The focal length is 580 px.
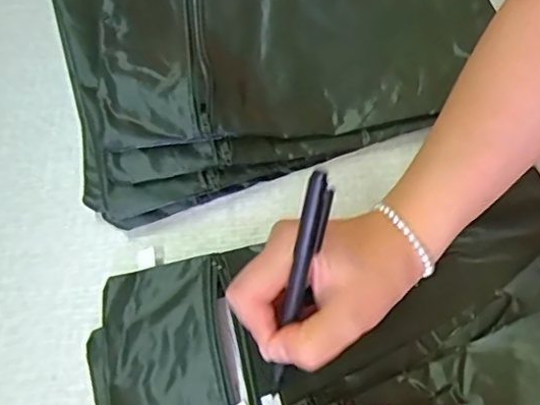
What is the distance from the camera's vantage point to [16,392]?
368 mm

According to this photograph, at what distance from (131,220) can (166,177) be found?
0.114 feet

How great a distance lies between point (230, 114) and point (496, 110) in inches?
7.13

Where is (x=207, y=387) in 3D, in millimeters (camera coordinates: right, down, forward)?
(-32, 101, 344)

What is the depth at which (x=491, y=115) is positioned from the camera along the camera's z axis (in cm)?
30.8

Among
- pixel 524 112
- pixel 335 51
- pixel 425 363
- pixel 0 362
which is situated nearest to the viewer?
pixel 524 112

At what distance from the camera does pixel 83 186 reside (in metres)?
0.41

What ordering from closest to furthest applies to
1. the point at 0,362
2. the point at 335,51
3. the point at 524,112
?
the point at 524,112 → the point at 0,362 → the point at 335,51

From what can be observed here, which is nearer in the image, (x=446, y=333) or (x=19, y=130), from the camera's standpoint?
(x=446, y=333)

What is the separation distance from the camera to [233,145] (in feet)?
1.29

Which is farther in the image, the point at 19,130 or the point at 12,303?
the point at 19,130

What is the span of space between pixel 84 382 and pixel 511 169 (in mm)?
276

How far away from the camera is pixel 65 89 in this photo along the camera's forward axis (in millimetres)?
451

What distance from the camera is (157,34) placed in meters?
0.44

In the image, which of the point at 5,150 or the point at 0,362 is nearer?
the point at 0,362

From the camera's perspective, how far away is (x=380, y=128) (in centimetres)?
40.0

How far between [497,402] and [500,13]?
0.735 ft

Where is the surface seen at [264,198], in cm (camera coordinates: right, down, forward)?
(-0.2, -0.3, 40.3)

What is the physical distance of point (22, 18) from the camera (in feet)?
1.59

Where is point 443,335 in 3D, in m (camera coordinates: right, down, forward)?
(0.106, 0.080, 0.352)

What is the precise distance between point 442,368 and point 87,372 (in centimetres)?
20.5

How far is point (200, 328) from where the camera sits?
352mm

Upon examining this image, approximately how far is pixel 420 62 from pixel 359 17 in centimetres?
6.5
